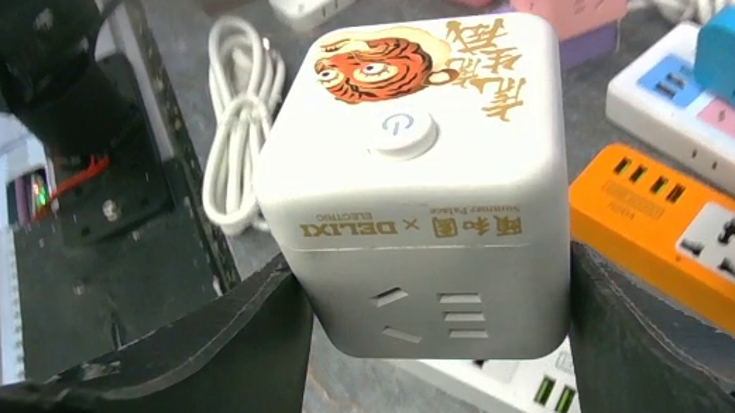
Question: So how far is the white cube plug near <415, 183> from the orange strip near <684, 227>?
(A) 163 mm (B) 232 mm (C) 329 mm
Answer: (B)

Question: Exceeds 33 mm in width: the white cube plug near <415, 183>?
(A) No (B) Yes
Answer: (B)

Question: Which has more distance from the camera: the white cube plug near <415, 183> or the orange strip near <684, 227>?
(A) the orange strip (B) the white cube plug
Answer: (A)

